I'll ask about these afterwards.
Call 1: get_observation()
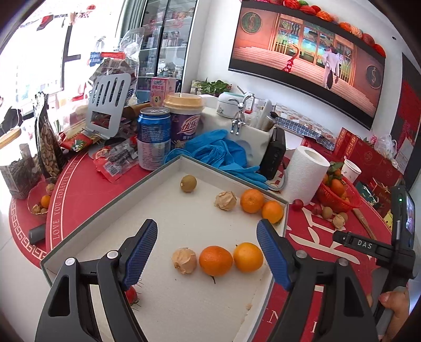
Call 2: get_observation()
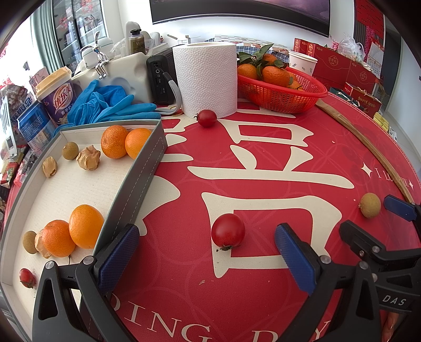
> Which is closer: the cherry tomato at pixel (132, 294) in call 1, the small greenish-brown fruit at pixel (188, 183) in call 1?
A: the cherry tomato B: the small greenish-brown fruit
A: the cherry tomato
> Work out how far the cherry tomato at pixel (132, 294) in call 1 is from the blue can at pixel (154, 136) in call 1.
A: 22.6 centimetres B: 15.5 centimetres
A: 22.6 centimetres
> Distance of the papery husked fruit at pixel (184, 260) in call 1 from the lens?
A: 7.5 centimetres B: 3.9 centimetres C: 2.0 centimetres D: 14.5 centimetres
D: 14.5 centimetres
